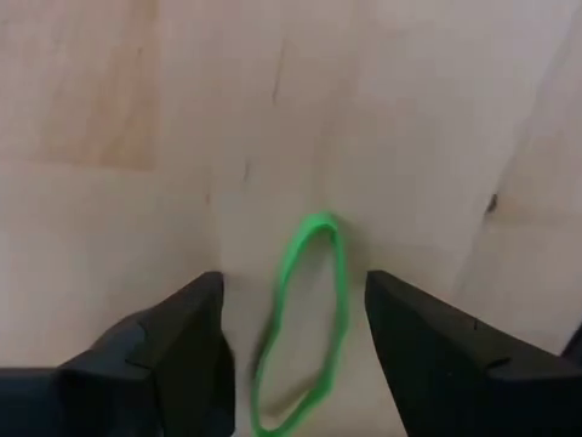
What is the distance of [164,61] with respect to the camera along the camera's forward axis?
0.271ft

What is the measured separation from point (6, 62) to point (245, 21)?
0.167ft

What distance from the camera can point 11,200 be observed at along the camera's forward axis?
3.57 inches

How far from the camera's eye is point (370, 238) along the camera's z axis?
0.11 meters

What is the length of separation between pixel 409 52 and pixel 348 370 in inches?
3.97

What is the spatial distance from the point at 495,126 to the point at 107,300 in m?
0.11

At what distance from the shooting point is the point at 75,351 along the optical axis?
0.11 m

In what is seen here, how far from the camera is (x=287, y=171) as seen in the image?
99mm

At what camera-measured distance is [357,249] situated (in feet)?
0.37

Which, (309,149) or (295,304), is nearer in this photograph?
(309,149)

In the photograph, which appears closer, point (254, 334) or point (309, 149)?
point (309, 149)

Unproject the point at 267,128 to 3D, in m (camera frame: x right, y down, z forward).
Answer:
(-0.006, -0.021, 0.093)

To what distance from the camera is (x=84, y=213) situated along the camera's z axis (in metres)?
0.10

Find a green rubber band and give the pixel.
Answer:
(304, 322)

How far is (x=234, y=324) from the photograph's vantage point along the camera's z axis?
0.12 meters

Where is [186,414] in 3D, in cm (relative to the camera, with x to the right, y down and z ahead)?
(-2.0, 3.7, 7.1)
